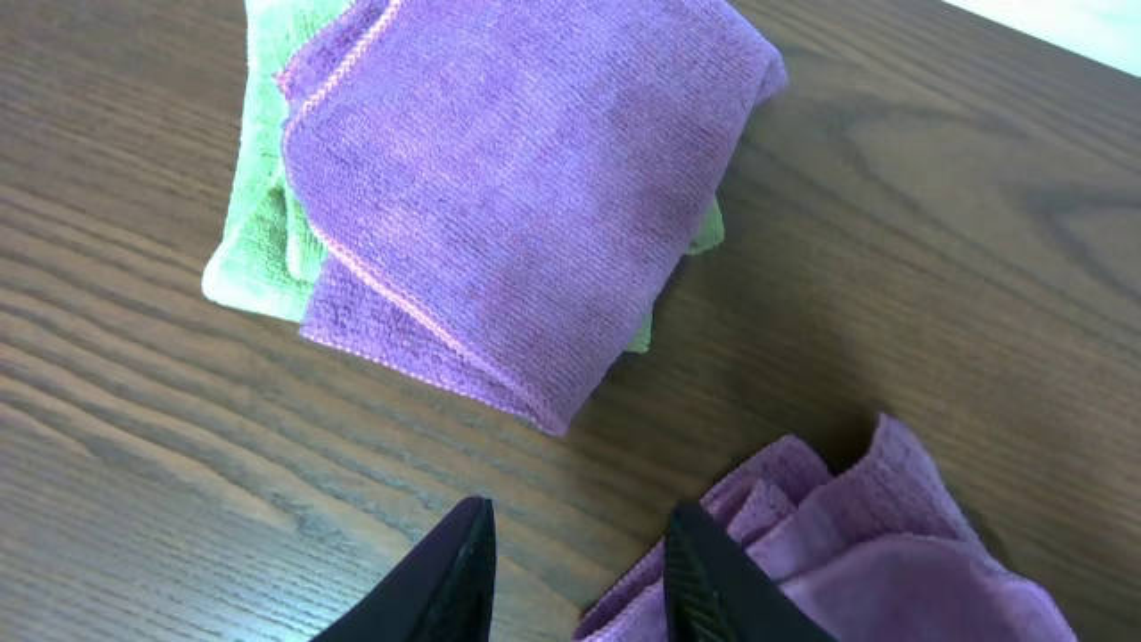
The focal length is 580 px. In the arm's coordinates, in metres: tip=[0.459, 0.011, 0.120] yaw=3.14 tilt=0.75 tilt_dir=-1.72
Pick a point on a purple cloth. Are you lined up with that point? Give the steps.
Purple cloth: at (512, 132)
Where the gripper would land, going straight down: (524, 505)
Offset right in the image ~ -0.012 m
Offset up in the image ~ 0.109 m
Image right, in the arm's axes = (cos(yaw), sin(yaw)) = (cos(3.14), sin(3.14)) = (-1.000, 0.002)
Image up, in the arm's axes = (-sin(yaw), cos(yaw)) = (-0.002, -1.000)
Move = offset right * image right + offset up * image up = -0.012 * (-1.000, 0.002) + 0.109 * (-0.002, -1.000) = (0.012, -0.109) m
Goal = tip + move = (0.459, 0.011) + (0.012, -0.109) = (0.471, -0.098) m
Length of the move = sqrt(0.012**2 + (-0.109)**2) = 0.110 m
Lined up (within 0.02 m)? 0.110 >= 0.02, so no
